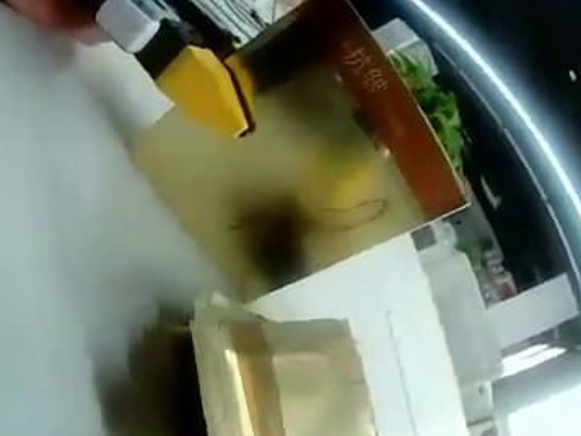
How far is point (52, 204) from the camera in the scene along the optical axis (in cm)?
13.5

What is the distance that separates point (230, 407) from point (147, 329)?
6.3 cm

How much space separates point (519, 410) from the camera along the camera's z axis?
270.2cm

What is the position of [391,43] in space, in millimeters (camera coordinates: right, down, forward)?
(1622, -2798, 4785)

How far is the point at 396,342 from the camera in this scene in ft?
1.54

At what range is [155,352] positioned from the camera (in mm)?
145

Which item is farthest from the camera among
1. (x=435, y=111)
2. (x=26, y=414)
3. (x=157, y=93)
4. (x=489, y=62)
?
(x=489, y=62)

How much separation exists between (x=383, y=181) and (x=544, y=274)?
578.5 cm

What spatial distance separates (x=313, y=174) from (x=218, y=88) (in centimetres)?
6.0

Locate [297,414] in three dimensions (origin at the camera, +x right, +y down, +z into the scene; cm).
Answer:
(0.5, 9.6, 15.1)

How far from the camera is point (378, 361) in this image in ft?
1.24

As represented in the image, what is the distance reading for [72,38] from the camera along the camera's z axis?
0.650 ft

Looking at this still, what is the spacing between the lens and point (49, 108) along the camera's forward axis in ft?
0.51

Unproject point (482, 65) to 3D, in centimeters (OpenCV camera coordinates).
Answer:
(244.3, -202.6, 359.0)

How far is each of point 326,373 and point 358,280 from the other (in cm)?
26.4

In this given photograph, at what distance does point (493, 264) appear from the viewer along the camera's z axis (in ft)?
16.39

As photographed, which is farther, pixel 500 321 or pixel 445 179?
pixel 500 321

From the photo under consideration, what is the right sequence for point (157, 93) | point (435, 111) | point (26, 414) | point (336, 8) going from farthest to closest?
point (435, 111) → point (157, 93) → point (336, 8) → point (26, 414)

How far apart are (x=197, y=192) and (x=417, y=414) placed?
18.11 inches

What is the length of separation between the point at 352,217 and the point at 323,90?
2.45 inches

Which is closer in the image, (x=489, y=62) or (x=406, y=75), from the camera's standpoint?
(x=406, y=75)

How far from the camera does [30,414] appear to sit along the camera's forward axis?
8.1 cm
